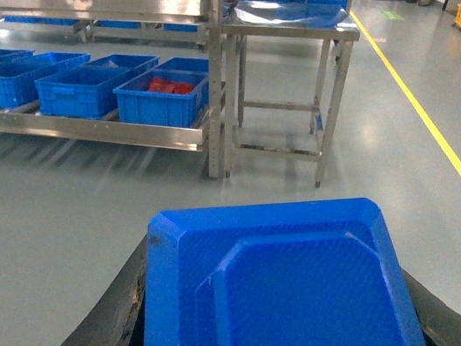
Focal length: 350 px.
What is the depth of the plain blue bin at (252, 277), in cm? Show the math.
True size: about 4.9 cm
Edges: (146, 277), (403, 277)
Size in pixels = 403 - 146 = 257 px
Depth = focal length * true size / size in pixels = 350 * 4.9 / 257 = 6.7 cm
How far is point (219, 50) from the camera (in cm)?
144.3
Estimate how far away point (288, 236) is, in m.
0.065
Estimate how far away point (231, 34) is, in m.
1.427
